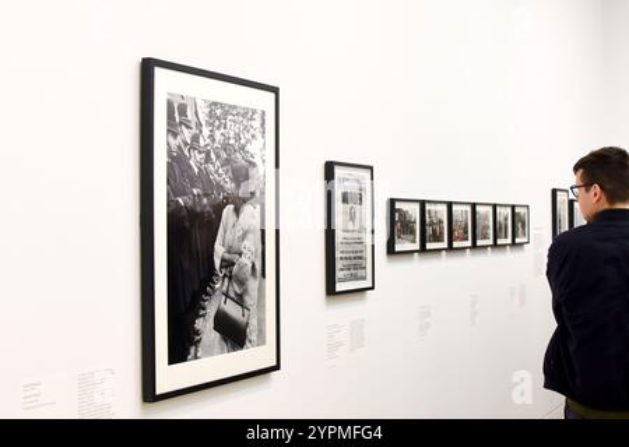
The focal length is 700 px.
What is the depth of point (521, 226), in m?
4.480
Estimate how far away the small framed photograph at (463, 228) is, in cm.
378.1
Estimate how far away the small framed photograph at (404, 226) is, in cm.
329.3
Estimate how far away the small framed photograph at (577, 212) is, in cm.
544.9
